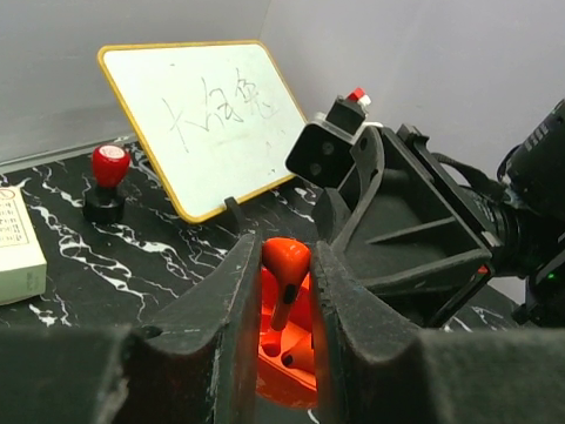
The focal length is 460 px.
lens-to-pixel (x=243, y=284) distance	10.6 cm
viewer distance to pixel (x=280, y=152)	62.9 cm
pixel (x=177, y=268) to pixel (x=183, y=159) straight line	12.0 cm
